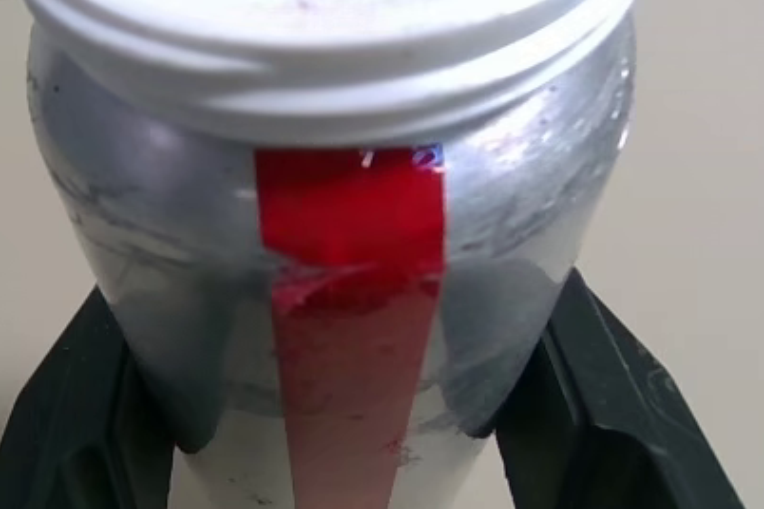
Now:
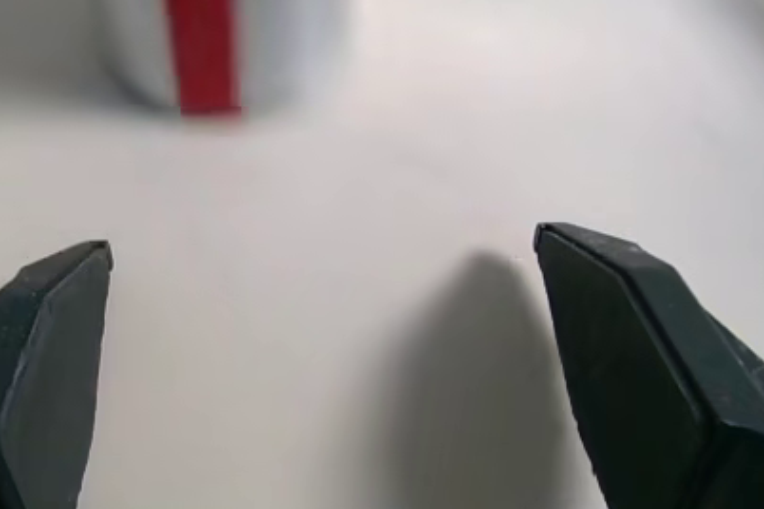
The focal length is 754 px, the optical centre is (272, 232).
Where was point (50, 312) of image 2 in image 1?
on the gripper
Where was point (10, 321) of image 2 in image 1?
on the gripper
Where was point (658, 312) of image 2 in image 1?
on the gripper
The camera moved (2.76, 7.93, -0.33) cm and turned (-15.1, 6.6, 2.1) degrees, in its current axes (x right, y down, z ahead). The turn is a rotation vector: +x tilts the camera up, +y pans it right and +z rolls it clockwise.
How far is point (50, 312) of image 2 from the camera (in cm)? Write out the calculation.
Same point in image 1: it moves with the camera, so can't triangulate
Estimated depth ≈ 9.8 cm
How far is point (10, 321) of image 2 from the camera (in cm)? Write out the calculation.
Same point in image 1: it moves with the camera, so can't triangulate
Estimated depth ≈ 9.5 cm
